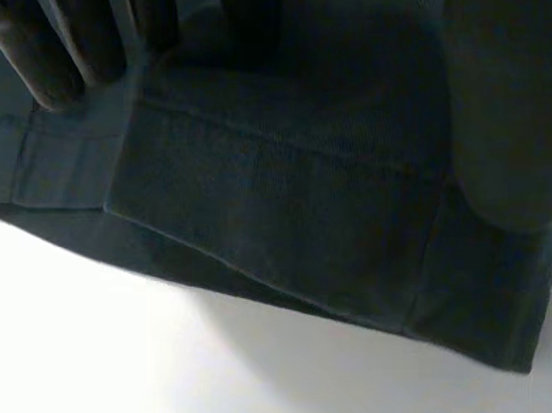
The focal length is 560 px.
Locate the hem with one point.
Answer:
(281, 207)

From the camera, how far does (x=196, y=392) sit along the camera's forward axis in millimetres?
238

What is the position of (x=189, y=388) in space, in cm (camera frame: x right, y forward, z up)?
(-3.7, 24.0, -7.8)

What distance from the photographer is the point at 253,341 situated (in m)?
0.237

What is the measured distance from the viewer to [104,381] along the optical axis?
253mm

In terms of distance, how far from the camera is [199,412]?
235 mm

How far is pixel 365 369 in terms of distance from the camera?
8.62 inches

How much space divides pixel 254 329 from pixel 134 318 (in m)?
0.060

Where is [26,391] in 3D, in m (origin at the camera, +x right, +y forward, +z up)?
(-0.121, 0.265, -0.090)

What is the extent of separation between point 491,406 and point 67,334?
188mm

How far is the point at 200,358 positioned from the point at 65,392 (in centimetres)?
7.1

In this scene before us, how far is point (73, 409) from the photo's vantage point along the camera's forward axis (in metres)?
0.254

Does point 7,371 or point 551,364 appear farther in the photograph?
point 7,371

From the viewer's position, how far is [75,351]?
26.3 centimetres

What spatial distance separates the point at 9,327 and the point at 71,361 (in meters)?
0.045

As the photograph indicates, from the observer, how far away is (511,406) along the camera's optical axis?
0.654 feet
